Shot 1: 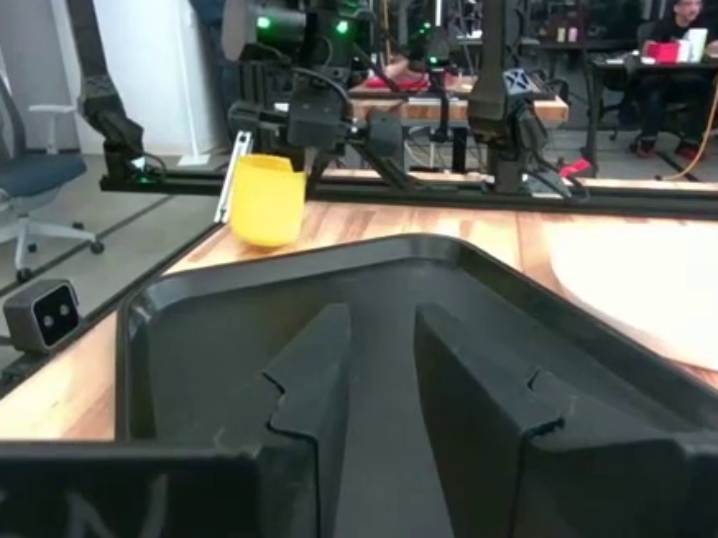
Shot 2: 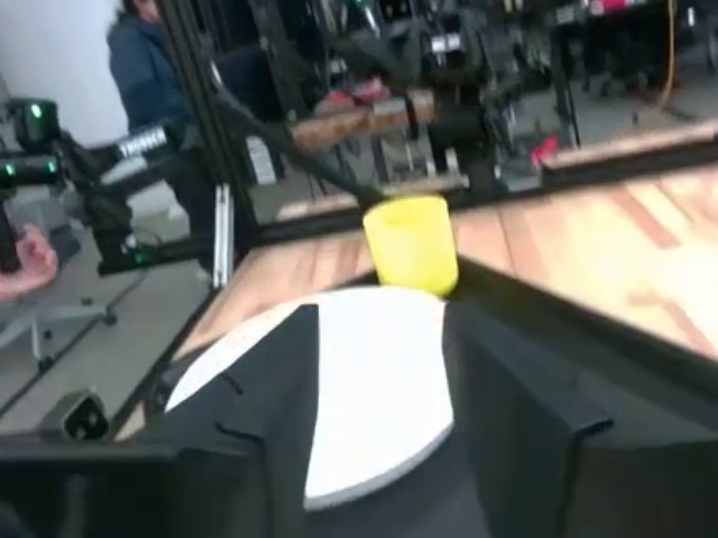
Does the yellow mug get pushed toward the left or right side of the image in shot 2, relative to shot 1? right
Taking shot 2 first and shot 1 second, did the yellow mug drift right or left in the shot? left
